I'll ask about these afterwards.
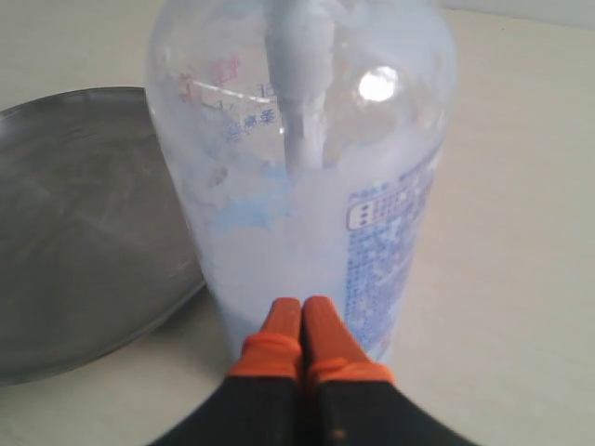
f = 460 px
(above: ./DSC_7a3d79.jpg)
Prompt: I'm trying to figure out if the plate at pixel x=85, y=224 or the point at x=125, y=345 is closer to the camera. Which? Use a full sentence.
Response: In this photo, of the plate at pixel x=85, y=224 and the point at x=125, y=345, the one closer to the camera is the point at x=125, y=345.

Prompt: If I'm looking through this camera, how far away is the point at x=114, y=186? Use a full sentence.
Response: The z-distance from the camera to the point at x=114, y=186 is 33.8 centimetres.

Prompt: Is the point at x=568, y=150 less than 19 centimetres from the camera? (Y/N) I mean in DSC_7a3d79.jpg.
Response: N

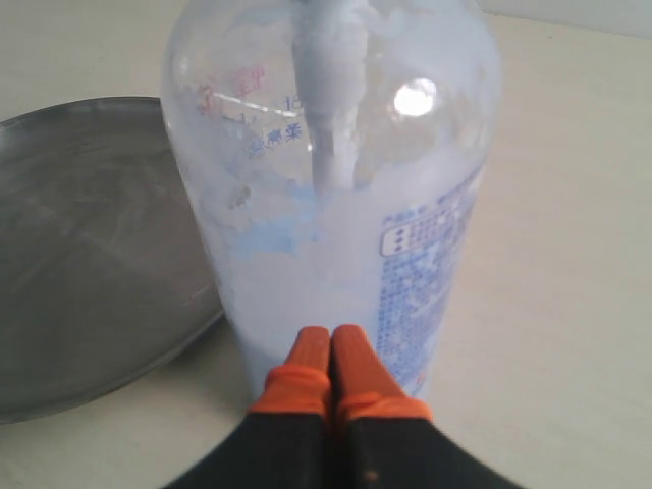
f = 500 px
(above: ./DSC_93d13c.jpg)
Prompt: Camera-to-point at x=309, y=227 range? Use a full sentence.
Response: In camera coordinates, the point at x=309, y=227 has a depth of 12.0 centimetres.

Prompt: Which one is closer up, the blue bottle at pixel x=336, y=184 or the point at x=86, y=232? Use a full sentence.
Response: In the depth comparison of the blue bottle at pixel x=336, y=184 and the point at x=86, y=232, the closer one is the blue bottle at pixel x=336, y=184.

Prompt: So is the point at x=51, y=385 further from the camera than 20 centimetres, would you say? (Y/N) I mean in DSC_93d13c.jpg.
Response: Y

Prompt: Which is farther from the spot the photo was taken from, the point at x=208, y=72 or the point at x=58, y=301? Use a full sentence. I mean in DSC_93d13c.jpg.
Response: Between the point at x=208, y=72 and the point at x=58, y=301, the more distant from the lens is the point at x=58, y=301.

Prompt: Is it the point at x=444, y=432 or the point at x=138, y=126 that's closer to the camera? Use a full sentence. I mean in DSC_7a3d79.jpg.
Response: Of the point at x=138, y=126 and the point at x=444, y=432, the one nearer the lens is the point at x=444, y=432.

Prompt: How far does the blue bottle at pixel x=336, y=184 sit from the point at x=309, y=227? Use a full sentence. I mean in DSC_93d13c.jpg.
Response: The distance of the point at x=309, y=227 from the blue bottle at pixel x=336, y=184 is about 1.4 centimetres.

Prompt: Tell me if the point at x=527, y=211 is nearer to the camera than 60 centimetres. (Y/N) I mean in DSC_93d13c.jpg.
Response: Y

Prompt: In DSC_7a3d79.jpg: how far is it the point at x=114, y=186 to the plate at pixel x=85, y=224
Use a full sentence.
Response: The straight-line distance between the point at x=114, y=186 and the plate at pixel x=85, y=224 is 3.7 centimetres.

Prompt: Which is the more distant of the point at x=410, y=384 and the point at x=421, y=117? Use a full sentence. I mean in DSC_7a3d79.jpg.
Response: Depth comparison of the point at x=410, y=384 and the point at x=421, y=117: the farther is the point at x=421, y=117.

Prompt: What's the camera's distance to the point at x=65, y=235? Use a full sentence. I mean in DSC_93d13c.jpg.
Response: From the lens, the point at x=65, y=235 is about 32.2 centimetres away.

